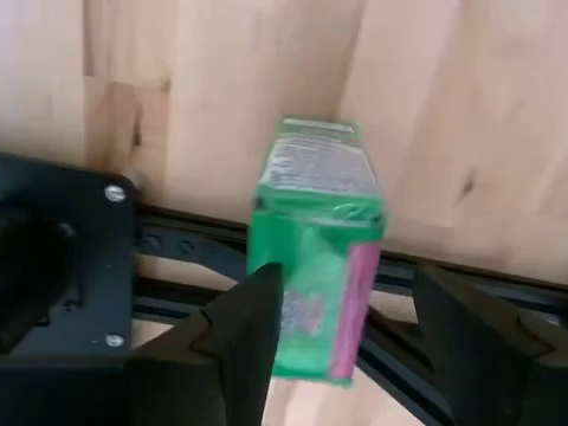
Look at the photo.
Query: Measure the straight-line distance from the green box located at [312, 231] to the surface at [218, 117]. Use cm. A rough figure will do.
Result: It comes to 13 cm.
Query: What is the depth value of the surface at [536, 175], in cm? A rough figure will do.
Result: I'd estimate 22 cm.
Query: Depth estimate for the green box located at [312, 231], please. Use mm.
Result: Approximately 109 mm.
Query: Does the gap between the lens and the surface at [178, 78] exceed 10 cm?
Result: yes
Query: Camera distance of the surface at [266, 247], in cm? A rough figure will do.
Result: The depth is 11 cm.
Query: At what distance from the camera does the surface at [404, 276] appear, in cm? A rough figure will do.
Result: Its depth is about 24 cm.
